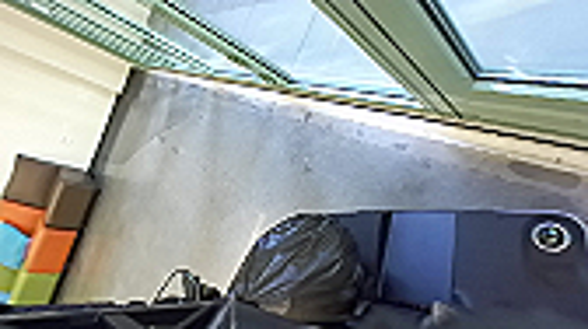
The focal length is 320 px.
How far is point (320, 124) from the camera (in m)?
1.45
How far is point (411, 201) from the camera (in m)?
1.05
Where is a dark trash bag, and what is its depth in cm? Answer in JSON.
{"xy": [299, 278], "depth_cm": 67.3}
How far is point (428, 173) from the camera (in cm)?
103.9
